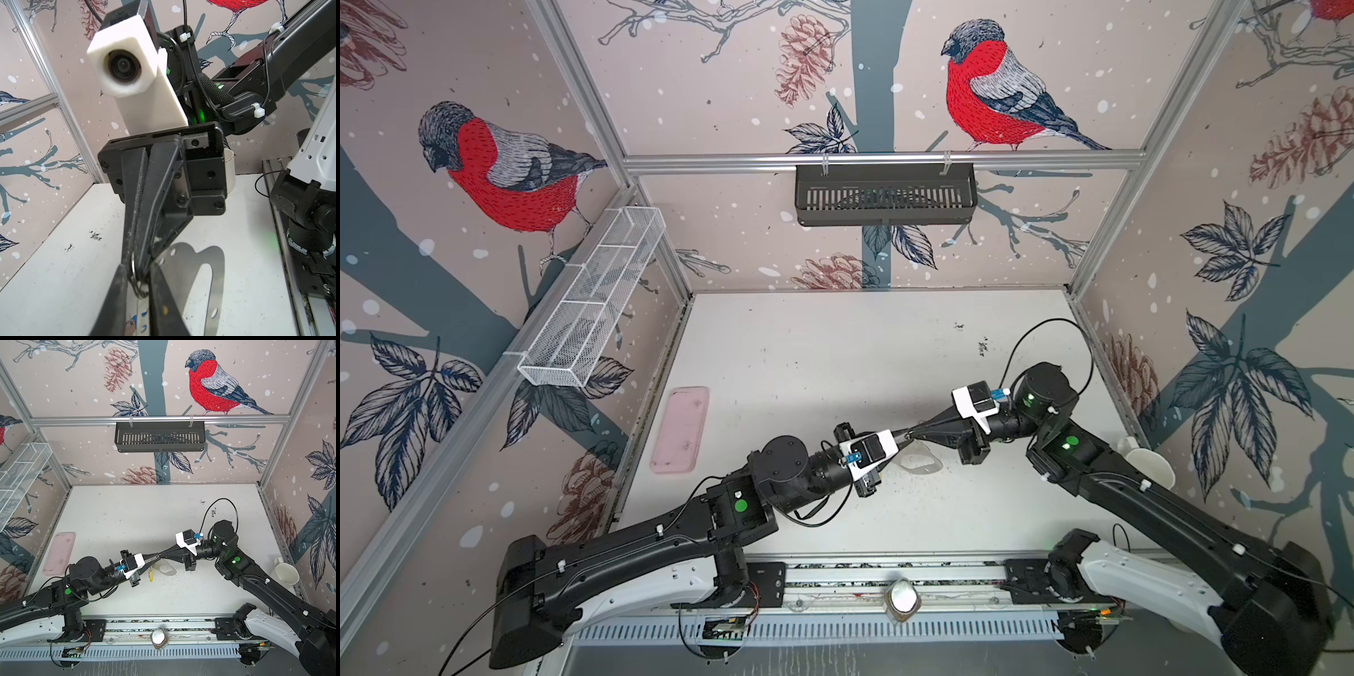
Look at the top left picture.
Question: Compute the depth difference, the surface at <215, 80> minus the surface at <139, 47>. Use centimetres.
Answer: I'd say 18.0cm.

Question: What's the range from the camera to the surface at <28, 318> (centimetres)?
Answer: Depth: 41.1cm.

Question: Who's closer to the camera, the surface at <62, 283> or the surface at <180, 213>?
Answer: The surface at <180, 213> is the nearer one.

Question: Give me the depth of the surface at <328, 250>. Use centimetres.
Answer: It's roughly 39.4cm from the lens.

Question: What's the camera's distance to the surface at <17, 43> (centimetres)?
Answer: Looks like 61.4cm.

Question: If I drew a straight line from the surface at <139, 47> to the surface at <215, 80>, how long would it be (centimetres)?
Answer: approx 20.4cm

